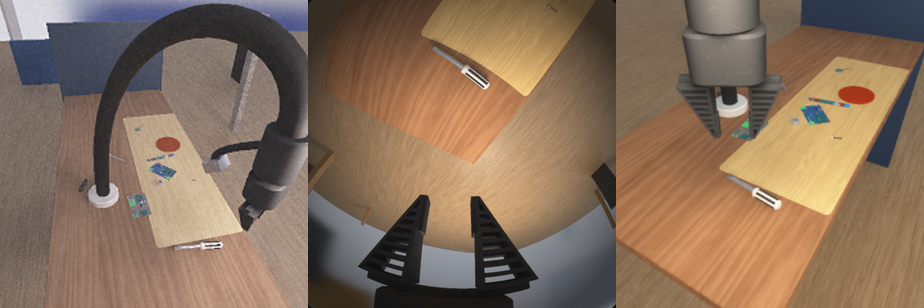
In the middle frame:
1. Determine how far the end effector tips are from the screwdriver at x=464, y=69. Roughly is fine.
8 in
